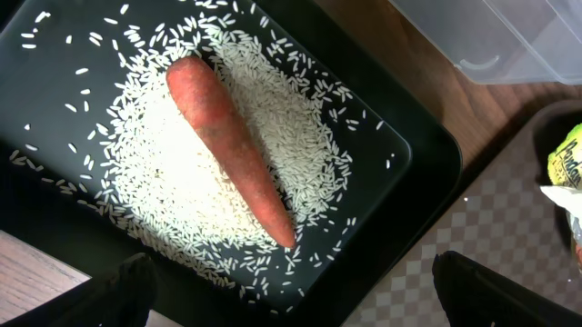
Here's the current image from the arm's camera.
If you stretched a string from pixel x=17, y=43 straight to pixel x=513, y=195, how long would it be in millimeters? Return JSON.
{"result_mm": 354}

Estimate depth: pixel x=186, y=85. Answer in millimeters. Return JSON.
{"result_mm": 157}

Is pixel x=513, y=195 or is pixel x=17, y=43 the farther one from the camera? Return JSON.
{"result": "pixel x=513, y=195"}

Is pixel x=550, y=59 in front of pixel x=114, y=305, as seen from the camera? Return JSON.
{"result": false}

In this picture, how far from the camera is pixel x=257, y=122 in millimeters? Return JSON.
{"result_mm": 192}

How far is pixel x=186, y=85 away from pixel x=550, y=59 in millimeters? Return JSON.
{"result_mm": 188}

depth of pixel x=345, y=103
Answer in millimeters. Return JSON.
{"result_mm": 202}

